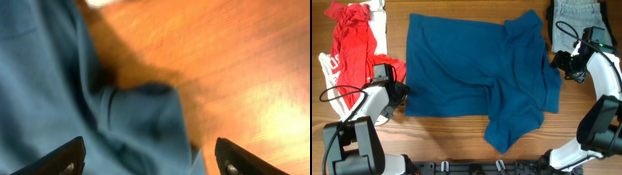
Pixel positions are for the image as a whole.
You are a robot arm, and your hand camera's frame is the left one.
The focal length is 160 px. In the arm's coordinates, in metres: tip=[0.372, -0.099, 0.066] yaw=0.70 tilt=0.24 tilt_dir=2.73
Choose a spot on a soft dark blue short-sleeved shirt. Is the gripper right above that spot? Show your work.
Soft dark blue short-sleeved shirt: pixel (43, 73)
Going straight down, the gripper lands at: (160, 107)
Offset right in the picture ~ -0.135 m
Offset up in the picture ~ 0.031 m
Picture right, in the arm's axes = (cos(yaw), sin(yaw)) = (cos(0.70), sin(0.70)) = (0.765, 0.644)
Picture up, in the arm's axes = (-sin(yaw), cos(yaw)) = (-0.644, 0.765)
Move = offset right * picture right + offset up * picture up = -0.135 * (0.765, 0.644) + 0.031 * (-0.644, 0.765) = (-0.123, -0.063) m
Target = tip + move = (0.372, -0.099) + (-0.123, -0.063) = (0.249, -0.162) m
Distance to move = sqrt((-0.123)**2 + (-0.063)**2) = 0.138 m
Lined up (within 0.02 m)? 0.138 >= 0.02, so no
